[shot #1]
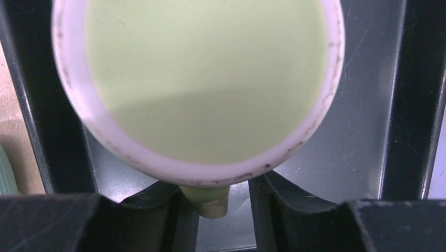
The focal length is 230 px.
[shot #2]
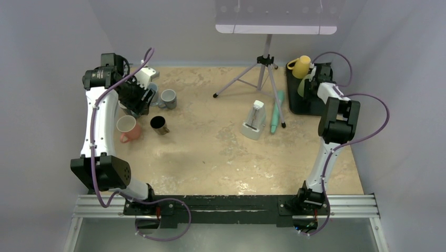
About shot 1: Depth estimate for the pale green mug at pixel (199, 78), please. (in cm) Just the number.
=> 6.5
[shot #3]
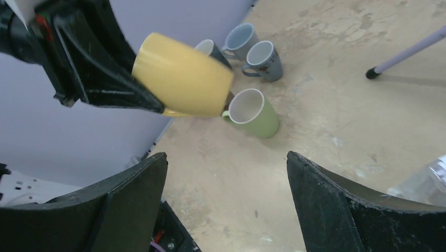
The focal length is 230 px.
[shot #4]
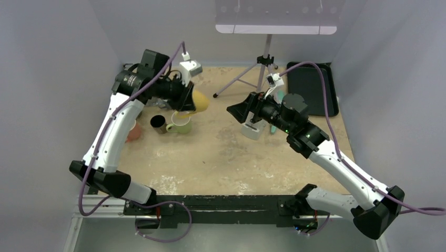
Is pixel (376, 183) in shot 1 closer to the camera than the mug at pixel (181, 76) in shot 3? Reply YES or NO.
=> YES
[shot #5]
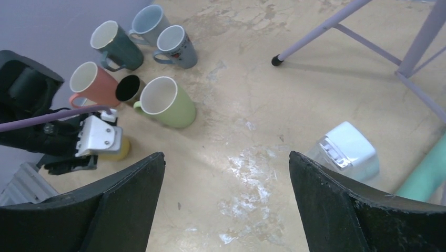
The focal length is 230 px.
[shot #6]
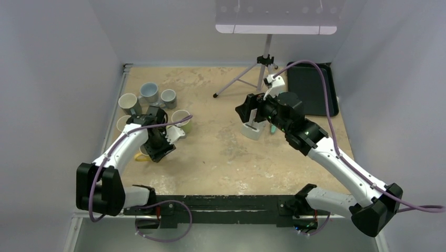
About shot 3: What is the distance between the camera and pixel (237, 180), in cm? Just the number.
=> 51.9
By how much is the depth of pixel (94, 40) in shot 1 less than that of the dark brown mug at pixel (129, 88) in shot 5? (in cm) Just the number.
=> 45.8
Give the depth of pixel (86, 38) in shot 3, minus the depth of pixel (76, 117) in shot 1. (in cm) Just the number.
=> 4.6
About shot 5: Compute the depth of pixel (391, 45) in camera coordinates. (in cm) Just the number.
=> 41.9
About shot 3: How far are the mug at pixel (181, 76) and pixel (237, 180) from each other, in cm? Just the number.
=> 33.8
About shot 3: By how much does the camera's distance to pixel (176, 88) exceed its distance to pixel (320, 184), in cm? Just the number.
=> 14.4
